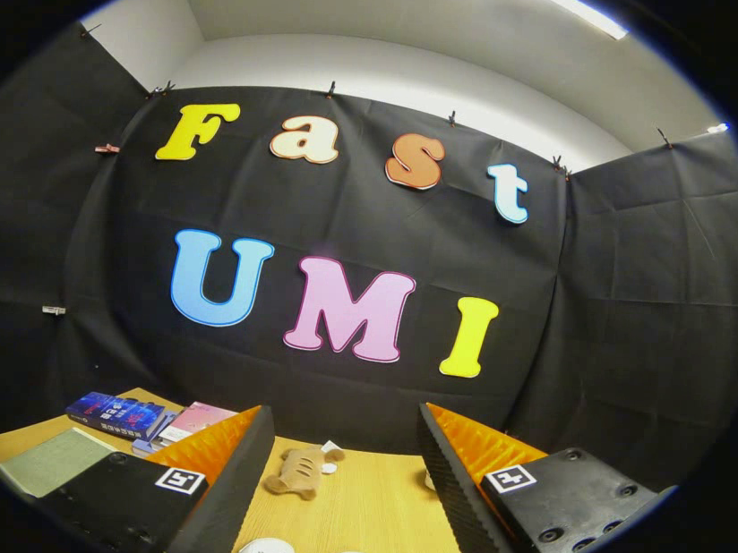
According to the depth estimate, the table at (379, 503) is 453 millimetres from the camera.
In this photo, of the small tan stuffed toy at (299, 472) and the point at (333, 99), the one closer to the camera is the small tan stuffed toy at (299, 472).
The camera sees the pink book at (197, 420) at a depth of 546 millimetres.
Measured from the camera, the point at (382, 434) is 794 millimetres away.
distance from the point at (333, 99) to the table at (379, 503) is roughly 1477 millimetres
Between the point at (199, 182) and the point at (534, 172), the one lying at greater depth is the point at (534, 172).
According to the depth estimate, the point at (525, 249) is 948 millimetres from the camera.
